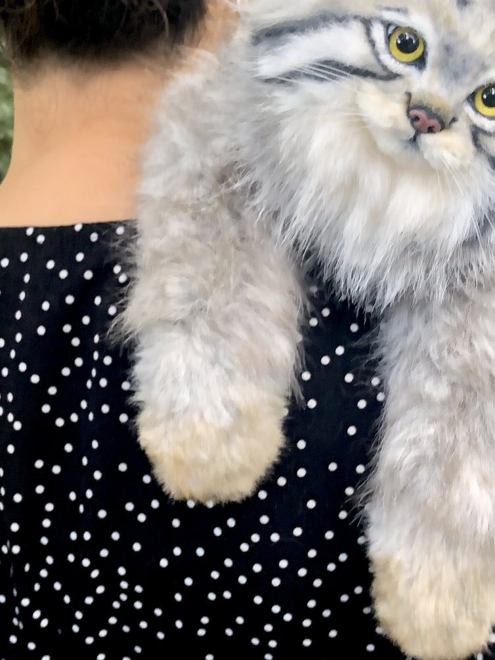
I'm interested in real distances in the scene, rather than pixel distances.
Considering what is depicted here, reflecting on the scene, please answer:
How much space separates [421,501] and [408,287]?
7.6 inches

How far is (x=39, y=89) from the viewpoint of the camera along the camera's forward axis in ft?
3.55

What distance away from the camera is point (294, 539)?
3.22 feet

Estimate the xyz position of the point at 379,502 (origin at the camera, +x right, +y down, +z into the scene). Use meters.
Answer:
(0.12, 0.16, 0.95)

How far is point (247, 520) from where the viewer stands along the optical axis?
0.98 metres

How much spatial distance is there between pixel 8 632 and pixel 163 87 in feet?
1.96

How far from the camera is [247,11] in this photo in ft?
3.26

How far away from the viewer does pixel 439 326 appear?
941 millimetres

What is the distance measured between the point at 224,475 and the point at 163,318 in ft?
0.50

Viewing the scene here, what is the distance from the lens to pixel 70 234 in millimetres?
1012

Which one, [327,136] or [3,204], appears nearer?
[327,136]

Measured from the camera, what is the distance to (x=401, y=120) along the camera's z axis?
34.8 inches

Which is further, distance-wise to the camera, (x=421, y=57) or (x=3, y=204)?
(x=3, y=204)

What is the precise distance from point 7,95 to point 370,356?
4.49 metres

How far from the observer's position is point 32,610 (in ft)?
3.56

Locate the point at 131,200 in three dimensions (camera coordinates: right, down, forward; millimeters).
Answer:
(-118, -133, 1035)

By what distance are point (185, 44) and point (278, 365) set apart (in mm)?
365

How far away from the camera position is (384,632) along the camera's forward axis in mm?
972

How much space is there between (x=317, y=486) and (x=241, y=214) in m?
0.27

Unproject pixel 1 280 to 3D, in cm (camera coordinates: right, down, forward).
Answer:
(-24, -5, 100)
